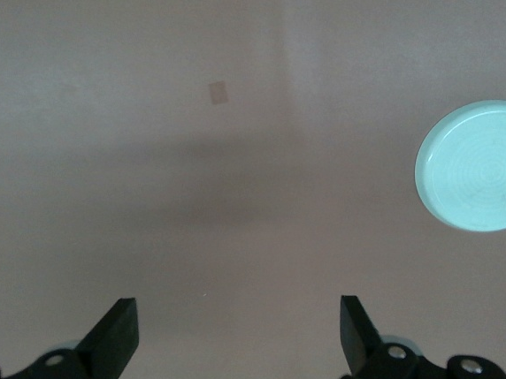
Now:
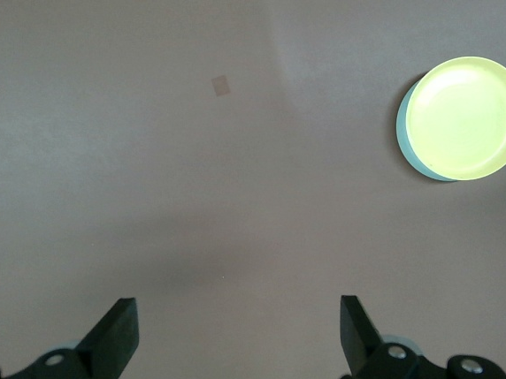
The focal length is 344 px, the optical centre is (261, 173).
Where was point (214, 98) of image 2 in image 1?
[210, 106]
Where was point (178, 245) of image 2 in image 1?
[161, 256]
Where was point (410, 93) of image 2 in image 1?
[439, 126]
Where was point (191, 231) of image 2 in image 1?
[175, 245]
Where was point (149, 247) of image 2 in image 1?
[131, 255]
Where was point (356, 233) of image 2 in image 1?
[353, 271]
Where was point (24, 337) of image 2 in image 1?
[9, 320]
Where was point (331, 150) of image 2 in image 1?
[336, 179]
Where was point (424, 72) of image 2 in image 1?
[461, 102]
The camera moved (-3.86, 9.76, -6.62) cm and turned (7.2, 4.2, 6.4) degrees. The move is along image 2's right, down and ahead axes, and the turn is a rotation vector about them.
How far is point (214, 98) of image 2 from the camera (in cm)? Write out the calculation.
Same point in image 1: (210, 106)
Lens distortion: small
Corrected for the turn = (210, 106) rotated by (-7.2, -4.2, -6.4) degrees = (180, 157)
Shift in y = 157 - 98 = 59 px
Pixels from centre = 157 - 173 = -16 px
Depth = (focal length * move down - pixels from centre * move ahead) / shift = (344 * 9.76 - (-16) * (-6.62)) / 59 = (3357.44 - 105.92) / 59 = 3251.52 / 59 = 55.1 cm
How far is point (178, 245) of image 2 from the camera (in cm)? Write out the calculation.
Same point in image 1: (161, 256)
Lens distortion: small
Corrected for the turn = (161, 256) rotated by (-7.2, -4.2, -6.4) degrees = (141, 319)
Shift in y = 319 - 245 = 74 px
Pixels from centre = 319 - 173 = 146 px
Depth = (focal length * move down - pixels from centre * move ahead) / shift = (344 * 9.76 - 146 * (-6.62)) / 74 = (3357.44 - (-966.52)) / 74 = 4323.96 / 74 = 58.4 cm
